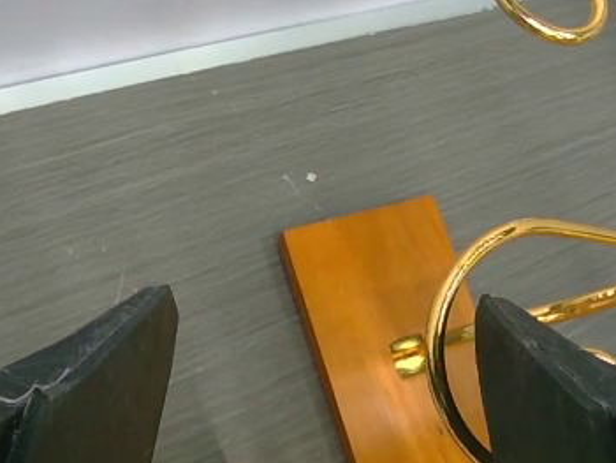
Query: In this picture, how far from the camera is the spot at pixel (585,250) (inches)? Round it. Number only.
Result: 22
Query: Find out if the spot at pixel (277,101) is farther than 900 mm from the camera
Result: No
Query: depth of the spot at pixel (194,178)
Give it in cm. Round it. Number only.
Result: 49
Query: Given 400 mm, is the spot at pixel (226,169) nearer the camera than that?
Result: No
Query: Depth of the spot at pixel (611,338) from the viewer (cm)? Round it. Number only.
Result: 54
